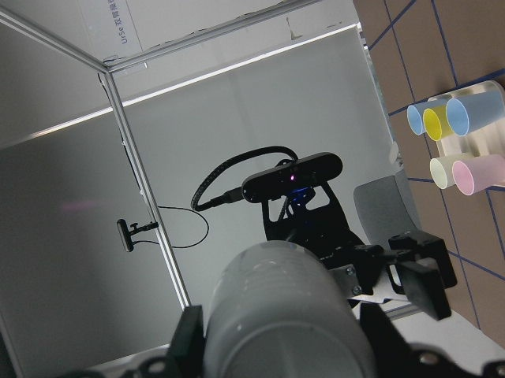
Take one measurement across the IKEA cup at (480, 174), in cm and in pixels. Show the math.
Real size ≈ 6.6 cm
Edges: (477, 157), (483, 189)
Size in the image = √((483 − 477)² + (189 − 157)²) = 33 px
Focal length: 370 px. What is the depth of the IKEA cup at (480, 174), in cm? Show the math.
Depth = focal length × real size ÷ size in the image = 370 × 6.6 ÷ 33 = 74.0 cm
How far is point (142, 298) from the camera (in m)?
2.597
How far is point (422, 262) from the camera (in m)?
0.212
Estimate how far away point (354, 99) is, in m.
2.450
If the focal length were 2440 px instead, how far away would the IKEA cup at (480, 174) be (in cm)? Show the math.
Depth = focal length × real size ÷ size in the image = 2440 × 6.6 ÷ 33 = 488.0 cm
